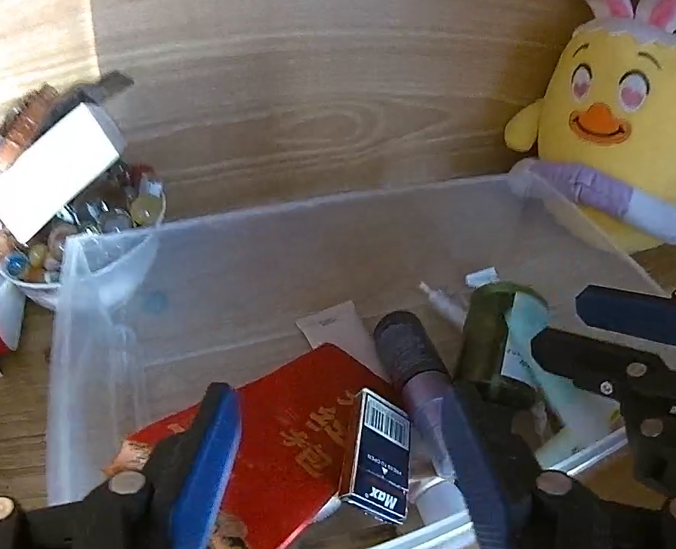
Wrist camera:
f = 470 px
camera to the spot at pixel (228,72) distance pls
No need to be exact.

The depth is 27 centimeters.

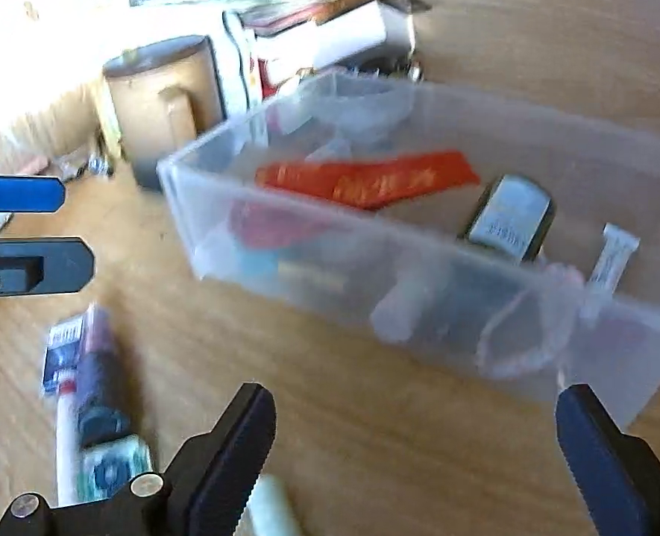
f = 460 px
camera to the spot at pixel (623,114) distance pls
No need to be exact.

The depth is 31 centimeters.

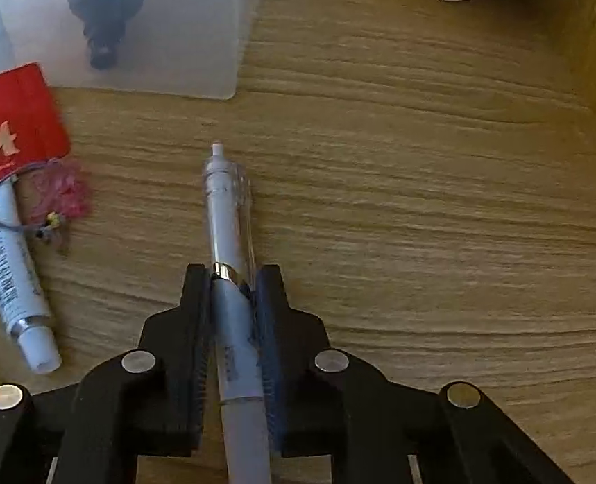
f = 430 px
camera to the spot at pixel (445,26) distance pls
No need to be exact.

The depth is 23 centimeters.

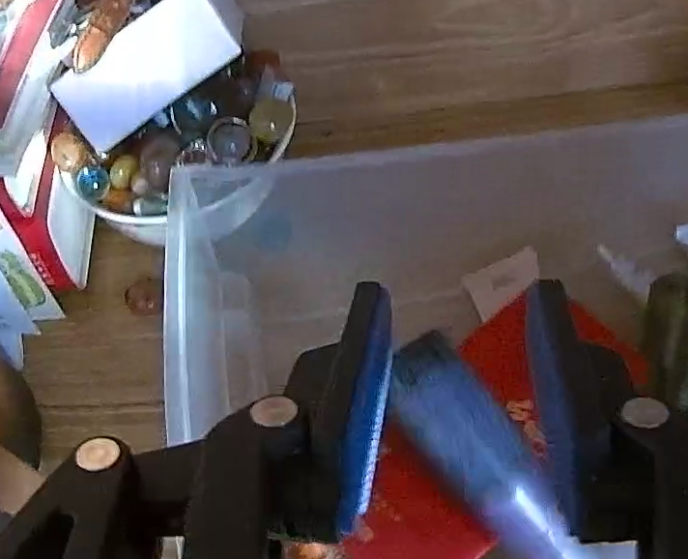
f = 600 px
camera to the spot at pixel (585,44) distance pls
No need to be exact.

The depth is 31 centimeters.

